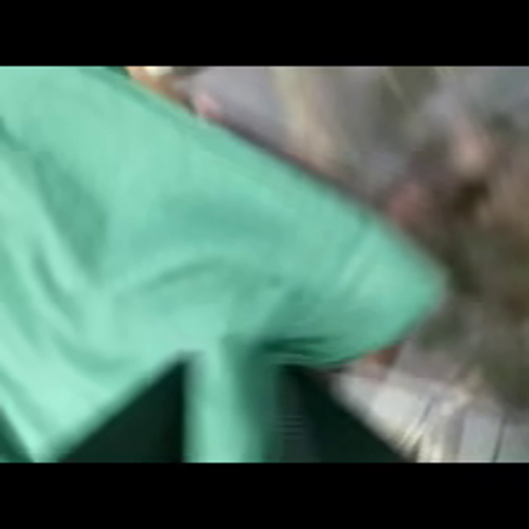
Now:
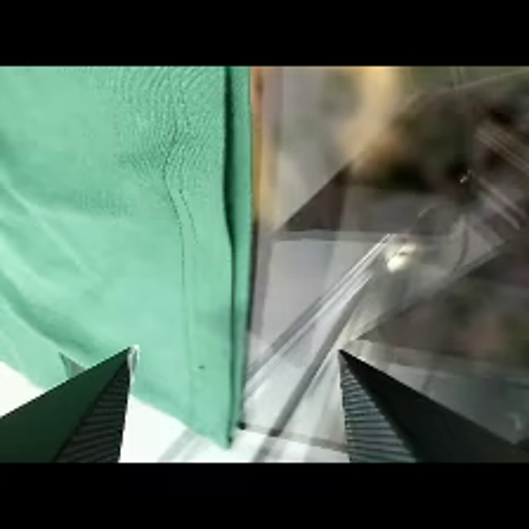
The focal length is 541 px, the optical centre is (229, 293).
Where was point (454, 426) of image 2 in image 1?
on the gripper
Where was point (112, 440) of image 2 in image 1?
on the gripper
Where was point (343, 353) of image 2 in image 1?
moved
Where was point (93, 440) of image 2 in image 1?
on the gripper
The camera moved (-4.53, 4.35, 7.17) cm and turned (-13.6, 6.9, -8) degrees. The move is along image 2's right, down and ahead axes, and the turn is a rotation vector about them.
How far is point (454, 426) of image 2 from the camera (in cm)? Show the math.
Same point in image 1: it moves with the camera, so can't triangulate
Depth by eye ~ 13.7 cm
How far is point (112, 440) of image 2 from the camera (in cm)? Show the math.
Same point in image 1: it moves with the camera, so can't triangulate
Depth by eye ~ 17.6 cm
